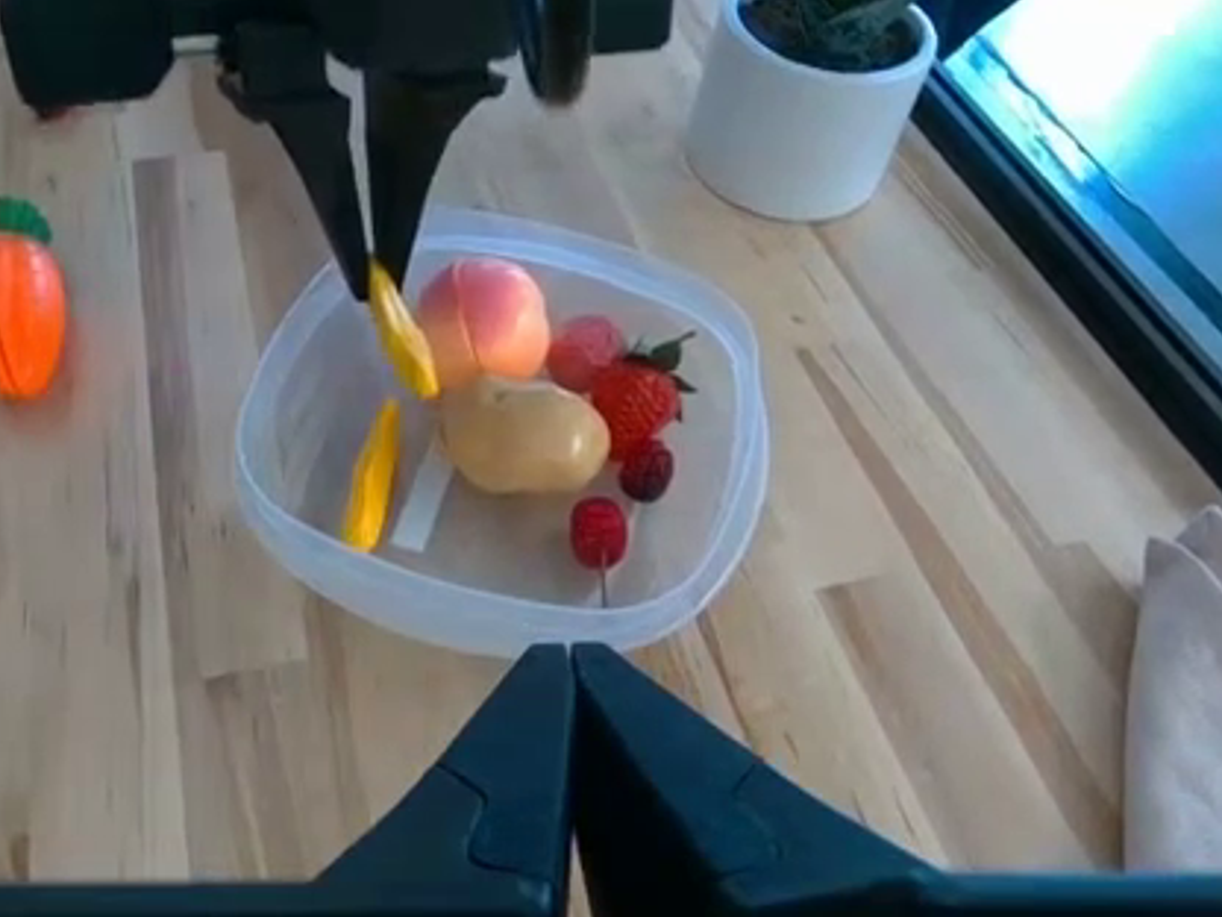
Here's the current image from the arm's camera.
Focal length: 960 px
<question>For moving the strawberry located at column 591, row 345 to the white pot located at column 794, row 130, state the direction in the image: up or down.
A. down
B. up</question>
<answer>B</answer>
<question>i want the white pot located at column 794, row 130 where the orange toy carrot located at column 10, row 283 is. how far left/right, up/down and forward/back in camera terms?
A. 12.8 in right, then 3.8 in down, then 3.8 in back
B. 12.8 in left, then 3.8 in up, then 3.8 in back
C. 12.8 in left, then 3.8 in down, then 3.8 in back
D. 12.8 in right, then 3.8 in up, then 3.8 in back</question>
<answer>C</answer>
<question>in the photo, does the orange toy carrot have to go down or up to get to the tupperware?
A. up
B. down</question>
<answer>B</answer>
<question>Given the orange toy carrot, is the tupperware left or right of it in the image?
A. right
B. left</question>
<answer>A</answer>
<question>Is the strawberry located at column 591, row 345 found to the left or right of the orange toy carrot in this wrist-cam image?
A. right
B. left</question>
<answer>A</answer>
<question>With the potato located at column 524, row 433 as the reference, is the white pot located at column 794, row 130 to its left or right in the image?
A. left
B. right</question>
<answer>B</answer>
